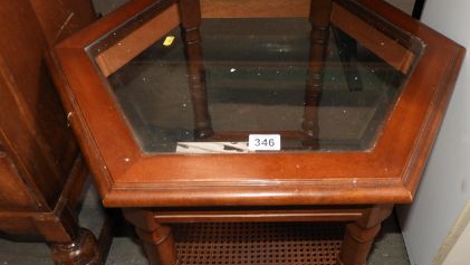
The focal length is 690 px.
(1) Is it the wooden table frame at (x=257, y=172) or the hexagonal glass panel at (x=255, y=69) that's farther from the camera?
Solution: The hexagonal glass panel
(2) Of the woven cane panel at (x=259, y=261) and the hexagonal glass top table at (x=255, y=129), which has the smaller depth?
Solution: The hexagonal glass top table
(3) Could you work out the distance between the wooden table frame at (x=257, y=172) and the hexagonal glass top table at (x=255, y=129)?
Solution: Roughly 15.3 cm
